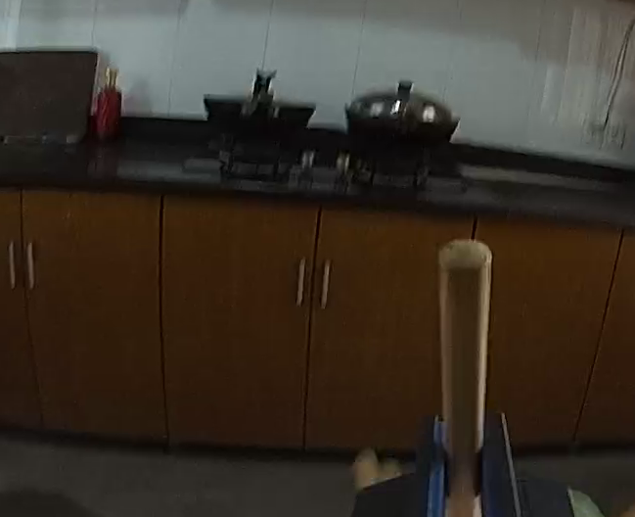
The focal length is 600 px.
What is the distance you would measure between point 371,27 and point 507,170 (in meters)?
0.674

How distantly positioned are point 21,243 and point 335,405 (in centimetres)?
93.5

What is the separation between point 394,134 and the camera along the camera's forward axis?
1.592m

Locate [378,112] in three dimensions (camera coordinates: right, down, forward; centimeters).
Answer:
(15.3, -39.2, 157.7)

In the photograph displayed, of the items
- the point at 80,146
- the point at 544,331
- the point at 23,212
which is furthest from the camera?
the point at 80,146

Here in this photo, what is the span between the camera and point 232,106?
5.016 ft

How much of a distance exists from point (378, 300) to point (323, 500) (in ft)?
1.785

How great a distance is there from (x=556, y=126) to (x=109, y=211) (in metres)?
1.483

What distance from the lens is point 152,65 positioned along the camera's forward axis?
6.142 feet

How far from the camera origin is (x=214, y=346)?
151.1cm

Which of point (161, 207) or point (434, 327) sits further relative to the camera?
point (434, 327)

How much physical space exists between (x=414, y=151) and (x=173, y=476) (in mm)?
1117

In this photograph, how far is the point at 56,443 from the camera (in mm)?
1612

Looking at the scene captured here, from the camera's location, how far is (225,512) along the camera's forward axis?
1.415 meters

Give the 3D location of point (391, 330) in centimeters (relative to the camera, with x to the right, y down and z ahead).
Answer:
(18.8, 18.2, 151.5)

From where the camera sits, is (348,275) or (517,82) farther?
(517,82)

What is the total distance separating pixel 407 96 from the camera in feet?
5.162

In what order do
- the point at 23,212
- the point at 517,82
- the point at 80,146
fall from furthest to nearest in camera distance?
1. the point at 517,82
2. the point at 80,146
3. the point at 23,212

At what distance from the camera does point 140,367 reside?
1.522 metres

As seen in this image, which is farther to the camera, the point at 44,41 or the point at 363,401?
the point at 44,41

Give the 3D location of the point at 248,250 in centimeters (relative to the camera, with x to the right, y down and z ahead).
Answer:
(-16.9, -2.1, 144.6)

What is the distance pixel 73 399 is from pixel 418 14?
1.567 metres

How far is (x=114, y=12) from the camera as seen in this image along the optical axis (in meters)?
1.823
